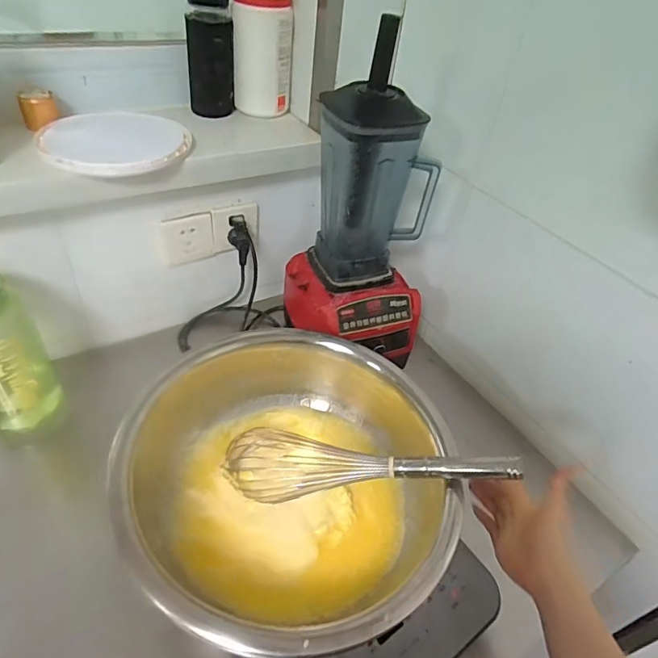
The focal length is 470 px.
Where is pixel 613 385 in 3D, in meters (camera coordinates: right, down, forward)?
(0.428, 0.085, 0.709)

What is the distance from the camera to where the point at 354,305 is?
77.4cm

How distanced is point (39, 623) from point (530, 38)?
938mm

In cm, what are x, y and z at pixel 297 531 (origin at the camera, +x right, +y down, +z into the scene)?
(-3.9, 24.9, 58.1)

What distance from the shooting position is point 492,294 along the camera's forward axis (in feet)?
2.643

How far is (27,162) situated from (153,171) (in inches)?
6.12

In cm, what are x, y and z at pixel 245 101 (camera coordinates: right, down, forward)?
(-14.8, -40.7, 84.4)

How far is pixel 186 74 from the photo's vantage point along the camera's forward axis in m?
0.812

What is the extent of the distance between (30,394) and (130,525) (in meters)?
0.399

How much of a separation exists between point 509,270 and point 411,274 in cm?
26.9

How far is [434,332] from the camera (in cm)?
96.6

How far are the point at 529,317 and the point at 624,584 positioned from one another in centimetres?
43.0

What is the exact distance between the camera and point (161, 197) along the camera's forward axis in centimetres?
81.4

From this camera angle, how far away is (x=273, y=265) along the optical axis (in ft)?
3.213

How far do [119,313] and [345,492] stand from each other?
0.531 m

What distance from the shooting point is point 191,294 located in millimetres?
892

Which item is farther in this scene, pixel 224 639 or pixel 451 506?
pixel 451 506

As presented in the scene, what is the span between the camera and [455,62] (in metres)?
0.713

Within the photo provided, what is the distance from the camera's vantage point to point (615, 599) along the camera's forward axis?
0.725 metres

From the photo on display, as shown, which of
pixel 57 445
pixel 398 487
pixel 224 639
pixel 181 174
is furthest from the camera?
pixel 57 445

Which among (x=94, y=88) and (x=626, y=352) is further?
(x=94, y=88)

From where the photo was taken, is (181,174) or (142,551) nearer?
(142,551)

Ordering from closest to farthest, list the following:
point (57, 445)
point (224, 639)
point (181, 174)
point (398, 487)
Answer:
point (224, 639), point (398, 487), point (181, 174), point (57, 445)
